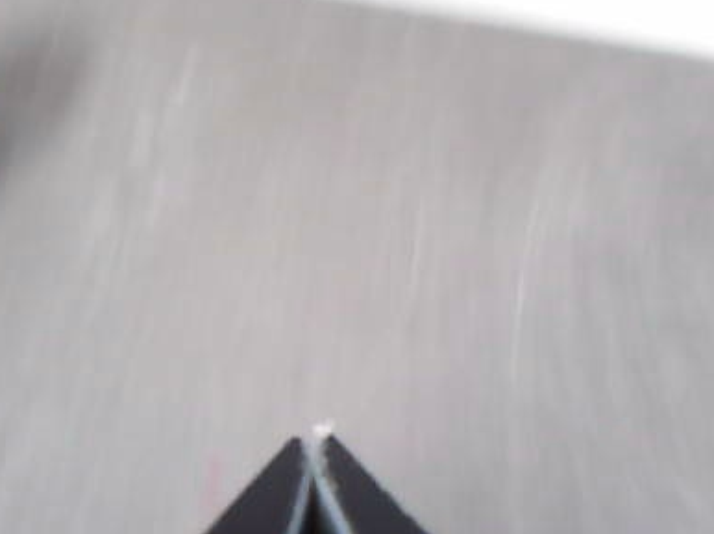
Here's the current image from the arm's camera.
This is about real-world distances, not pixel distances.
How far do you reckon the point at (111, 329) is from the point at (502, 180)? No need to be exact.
approximately 30cm
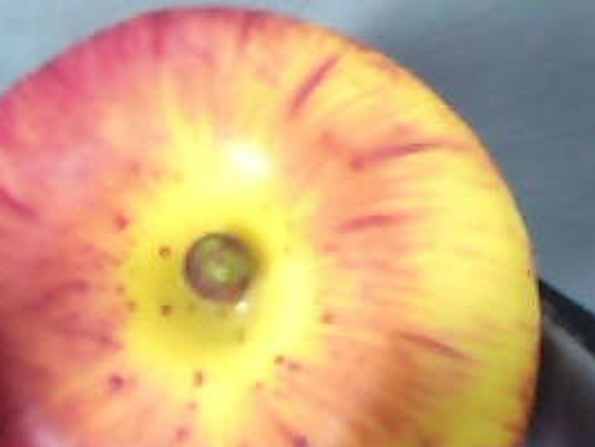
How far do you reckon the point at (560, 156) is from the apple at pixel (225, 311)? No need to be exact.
approximately 15cm
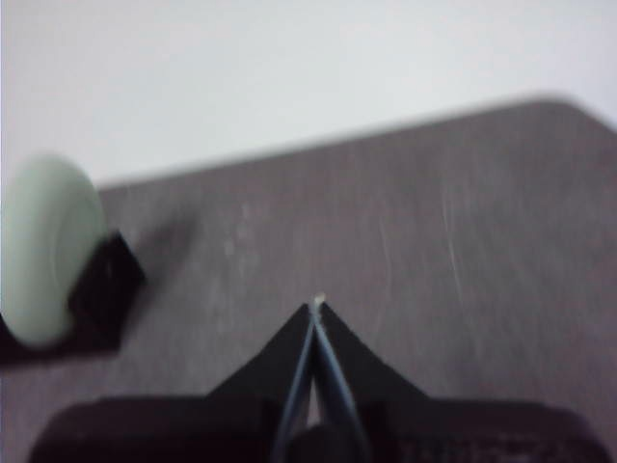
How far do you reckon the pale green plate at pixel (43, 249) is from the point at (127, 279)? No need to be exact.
approximately 14cm
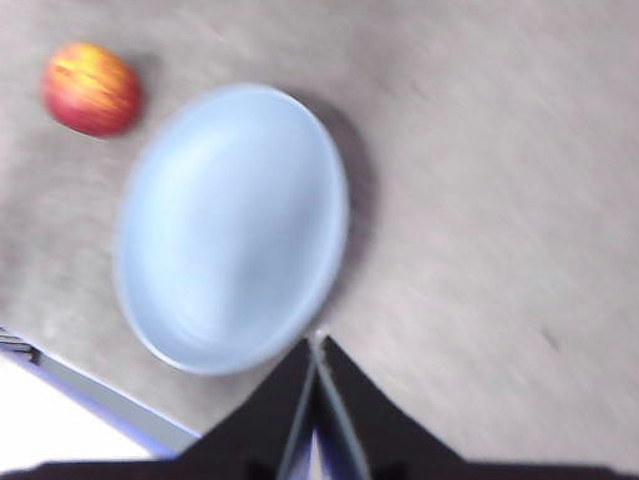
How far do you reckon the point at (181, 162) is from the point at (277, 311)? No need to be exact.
approximately 15cm
